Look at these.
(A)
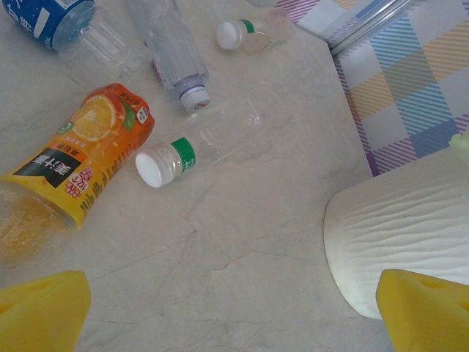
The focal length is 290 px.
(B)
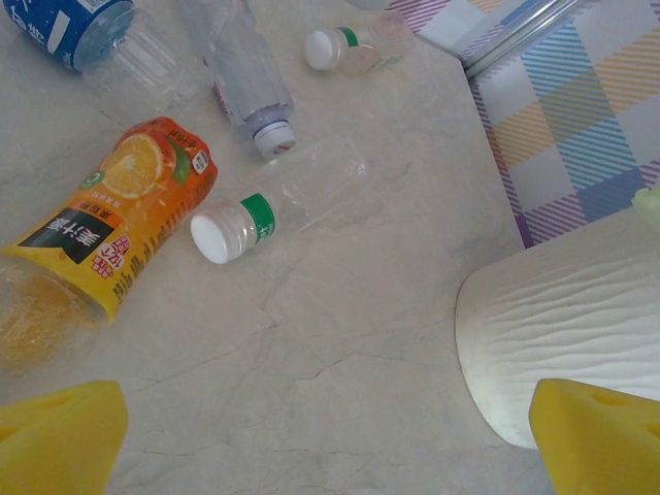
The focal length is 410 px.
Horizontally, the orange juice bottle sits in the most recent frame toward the left.
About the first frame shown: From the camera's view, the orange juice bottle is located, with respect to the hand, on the left.
